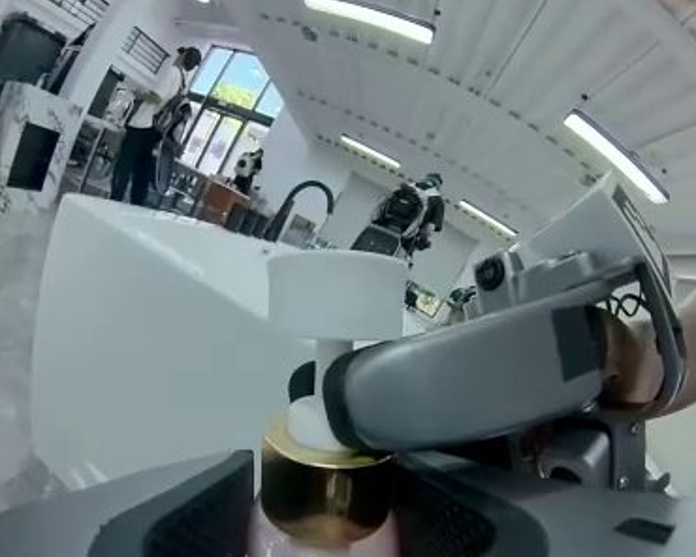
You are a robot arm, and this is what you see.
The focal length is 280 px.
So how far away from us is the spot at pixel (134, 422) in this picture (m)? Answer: 0.290 metres
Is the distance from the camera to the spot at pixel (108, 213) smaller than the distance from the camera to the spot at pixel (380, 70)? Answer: Yes
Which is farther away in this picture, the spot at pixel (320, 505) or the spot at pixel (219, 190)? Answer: The spot at pixel (219, 190)
